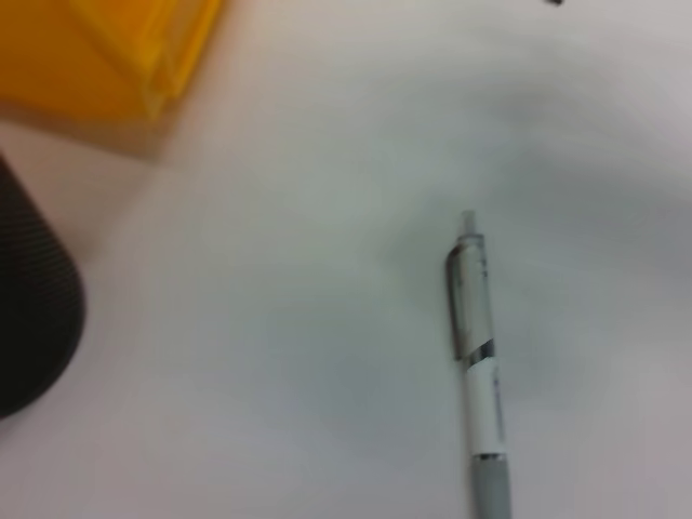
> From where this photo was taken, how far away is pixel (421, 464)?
The depth of pixel (421, 464) is 234 millimetres.
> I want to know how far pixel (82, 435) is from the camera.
Pixel (82, 435) has a depth from the camera of 229 millimetres.
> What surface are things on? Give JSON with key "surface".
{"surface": "plain whitish surface"}
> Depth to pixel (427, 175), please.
From where the picture was taken, pixel (427, 175) is about 282 millimetres away.
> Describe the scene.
A white and silver pen with a grey grip lies on a plain, pale surface. A dark, rounded object with a ridged or mesh-like texture is partly visible at the left edge, and a yellow-orange object sits in the top left corner. The image is somewhat blurry, with soft shadows on the surface.
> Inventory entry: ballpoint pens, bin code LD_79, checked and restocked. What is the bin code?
LD_79
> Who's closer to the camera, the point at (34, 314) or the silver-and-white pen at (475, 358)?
Of the point at (34, 314) and the silver-and-white pen at (475, 358), the lower depth value goes to the point at (34, 314).
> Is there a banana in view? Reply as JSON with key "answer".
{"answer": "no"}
